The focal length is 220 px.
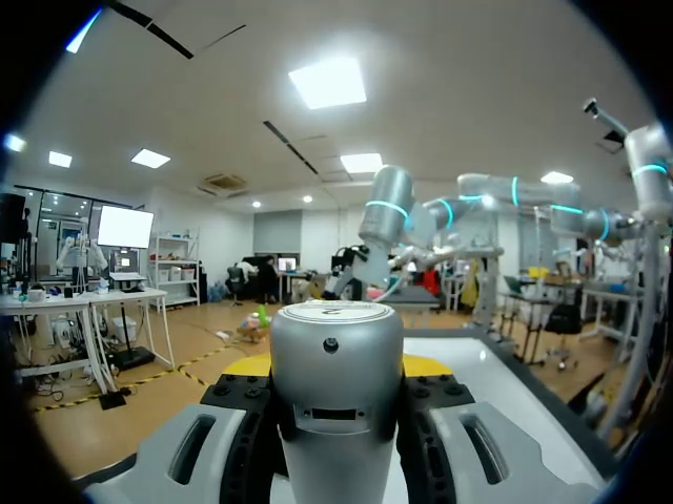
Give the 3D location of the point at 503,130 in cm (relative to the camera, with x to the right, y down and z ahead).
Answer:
(194.1, -155.5, 180.7)

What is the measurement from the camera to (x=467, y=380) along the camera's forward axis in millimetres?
402

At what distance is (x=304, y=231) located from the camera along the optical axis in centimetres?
559.1

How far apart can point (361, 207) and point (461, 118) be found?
3671 millimetres

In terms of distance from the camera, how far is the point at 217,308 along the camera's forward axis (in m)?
4.078

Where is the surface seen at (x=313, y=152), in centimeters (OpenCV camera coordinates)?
(-40.3, -156.0, 296.6)

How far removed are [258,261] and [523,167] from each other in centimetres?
622.1

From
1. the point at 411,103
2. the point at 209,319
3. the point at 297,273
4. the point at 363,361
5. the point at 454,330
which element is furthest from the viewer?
the point at 297,273

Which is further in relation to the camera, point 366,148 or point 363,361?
point 366,148

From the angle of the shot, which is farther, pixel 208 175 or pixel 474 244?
pixel 208 175

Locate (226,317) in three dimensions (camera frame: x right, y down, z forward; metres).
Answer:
(-2.037, 1.028, 3.486)

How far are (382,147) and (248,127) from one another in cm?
178.6

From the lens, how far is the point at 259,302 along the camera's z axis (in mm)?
5110

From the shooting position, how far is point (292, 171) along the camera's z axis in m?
3.584

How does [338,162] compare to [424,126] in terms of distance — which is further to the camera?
[338,162]

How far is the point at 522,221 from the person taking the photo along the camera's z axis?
13.520 feet

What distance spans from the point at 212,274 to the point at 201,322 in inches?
87.36

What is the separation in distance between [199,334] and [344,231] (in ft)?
13.116

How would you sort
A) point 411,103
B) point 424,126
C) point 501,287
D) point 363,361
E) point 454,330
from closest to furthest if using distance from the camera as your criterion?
point 363,361 < point 454,330 < point 411,103 < point 424,126 < point 501,287

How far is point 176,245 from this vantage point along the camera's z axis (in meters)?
3.950

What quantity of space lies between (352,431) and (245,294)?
5.816 meters

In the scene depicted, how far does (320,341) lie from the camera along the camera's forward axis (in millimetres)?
68

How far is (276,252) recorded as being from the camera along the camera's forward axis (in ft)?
18.649
